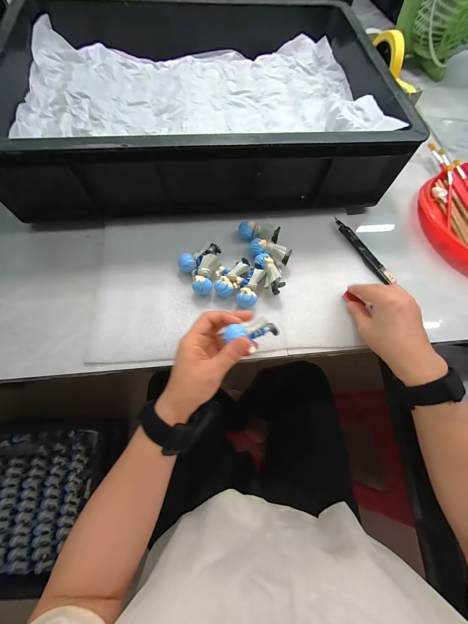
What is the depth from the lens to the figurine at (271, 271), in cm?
34.9
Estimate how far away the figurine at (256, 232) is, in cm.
37.4
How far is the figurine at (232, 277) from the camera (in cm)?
34.8
